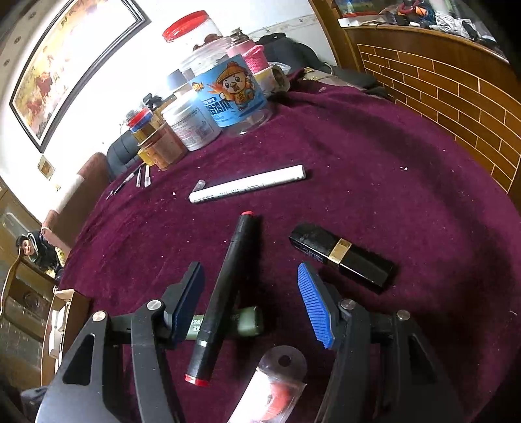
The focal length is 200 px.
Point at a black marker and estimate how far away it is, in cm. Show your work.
Position in the image: (224, 293)
Edges: (211, 294), (235, 302)
Size in pixels = sqrt((235 - 211)^2 + (302 - 294)^2) = 25 px
True size: about 1.7 cm
Depth = focal length * true size / size in pixels = 200 * 1.7 / 25 = 13.6 cm
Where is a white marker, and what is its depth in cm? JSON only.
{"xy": [247, 184], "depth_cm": 20.7}
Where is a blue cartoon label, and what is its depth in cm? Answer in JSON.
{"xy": [228, 94], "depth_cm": 26.3}
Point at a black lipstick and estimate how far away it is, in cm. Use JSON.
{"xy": [342, 257], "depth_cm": 11.1}
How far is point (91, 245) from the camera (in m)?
0.389
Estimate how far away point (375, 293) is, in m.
0.100
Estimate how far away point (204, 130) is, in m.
0.349
